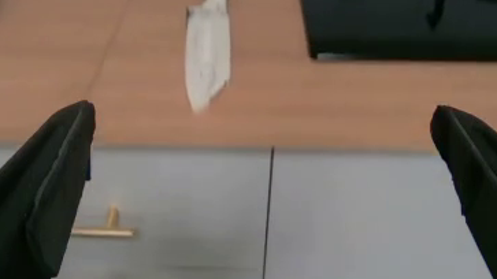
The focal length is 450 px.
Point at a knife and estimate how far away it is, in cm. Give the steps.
Position in the image: (208, 38)
Opposite edges: (186, 34), (229, 34)
Size in the image = 229 - 186 = 43 px
Physical size ≈ 3.7 cm
Distance = focal length · physical size / size in the image = 450 · 3.7 / 43 = 38.7 cm
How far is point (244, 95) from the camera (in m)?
0.37
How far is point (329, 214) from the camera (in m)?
0.45
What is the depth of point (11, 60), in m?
0.39
